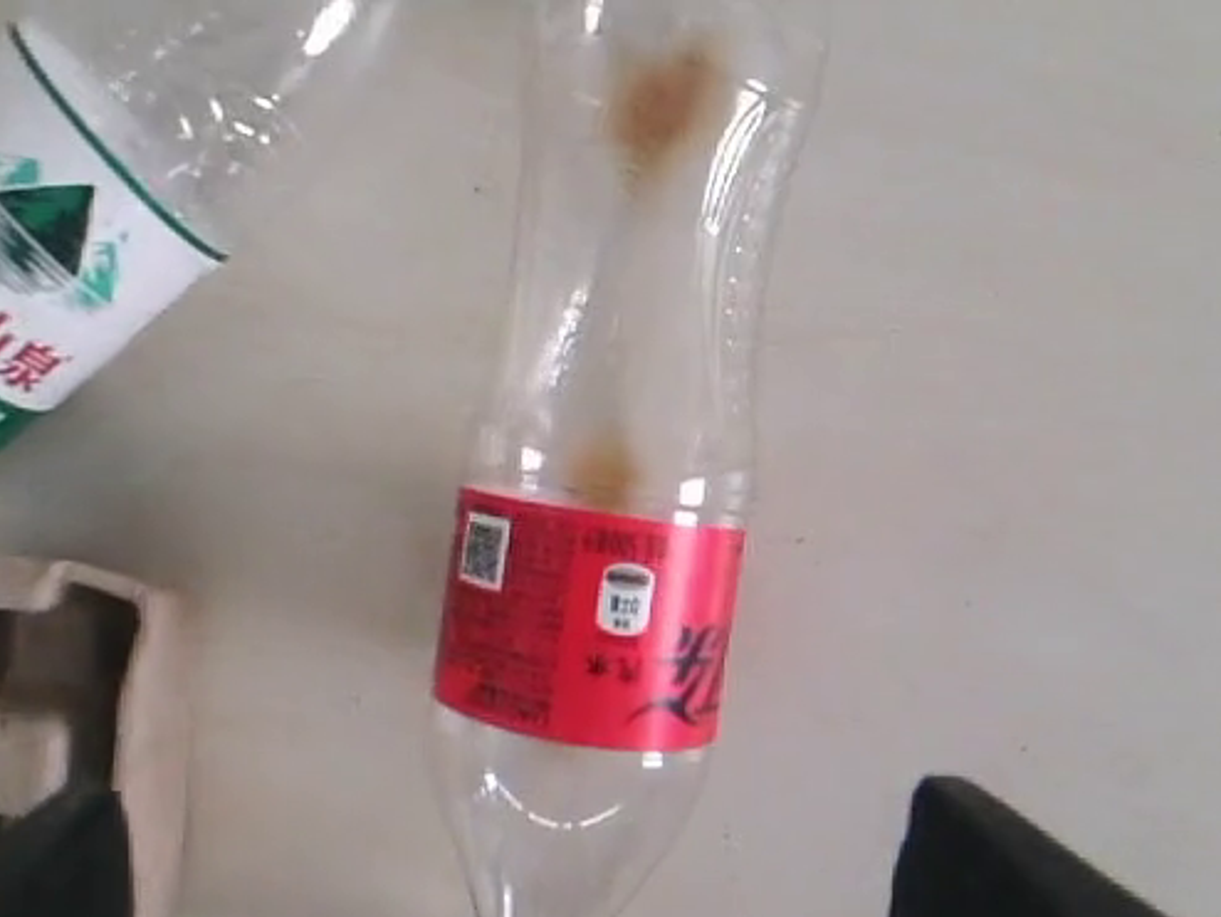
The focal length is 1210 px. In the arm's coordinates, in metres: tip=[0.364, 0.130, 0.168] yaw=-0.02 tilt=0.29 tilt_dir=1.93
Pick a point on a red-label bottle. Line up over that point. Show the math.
Red-label bottle: pixel (587, 643)
Where the gripper would land: (570, 660)
Error right in the image: about 0.003 m
Error up in the image: about 0.003 m
Image right, in the arm's axes = (cos(yaw), sin(yaw)) = (cos(-0.02), sin(-0.02)) = (1.000, -0.020)
Image up, in the arm's axes = (-sin(yaw), cos(yaw)) = (0.020, 1.000)
Move = error right * image right + error up * image up = 0.003 * (1.000, -0.020) + 0.003 * (0.020, 1.000) = (0.003, 0.003) m
Target = tip + move = (0.364, 0.130) + (0.003, 0.003) = (0.367, 0.133) m
Length of the move = sqrt(0.003^2 + 0.003^2) = 0.004 m
Lined up before moving (within 0.02 m)? 0.004 < 0.02, so yes
